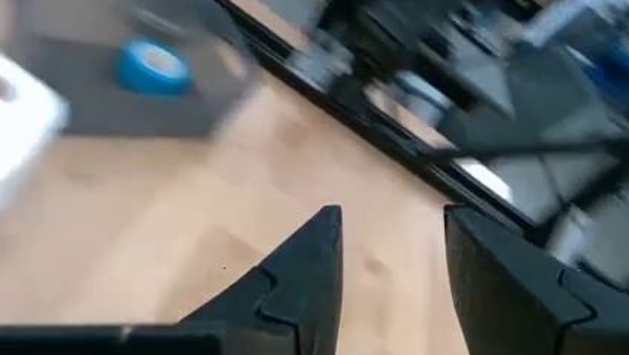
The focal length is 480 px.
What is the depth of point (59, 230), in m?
0.322
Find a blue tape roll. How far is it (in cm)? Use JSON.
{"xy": [152, 65], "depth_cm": 46.2}
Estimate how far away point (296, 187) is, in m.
0.506
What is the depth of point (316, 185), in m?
0.529
